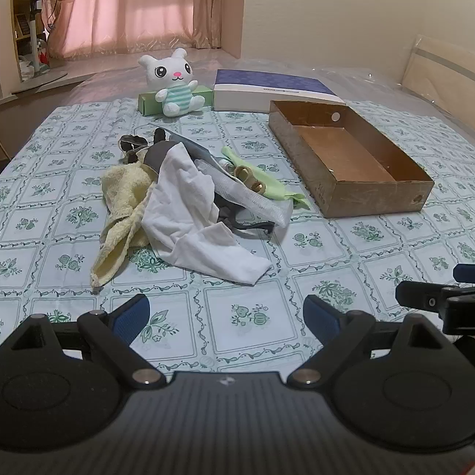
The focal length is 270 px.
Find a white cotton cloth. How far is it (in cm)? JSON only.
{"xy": [184, 233], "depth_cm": 31.0}
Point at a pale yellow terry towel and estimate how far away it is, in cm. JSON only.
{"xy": [127, 185], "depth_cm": 30.1}
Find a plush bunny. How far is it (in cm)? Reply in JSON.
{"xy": [170, 76], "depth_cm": 55.9}
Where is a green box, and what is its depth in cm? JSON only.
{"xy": [149, 106], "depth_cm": 61.9}
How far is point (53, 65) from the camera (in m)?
1.557
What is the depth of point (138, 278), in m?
0.289
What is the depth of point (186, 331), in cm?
25.3
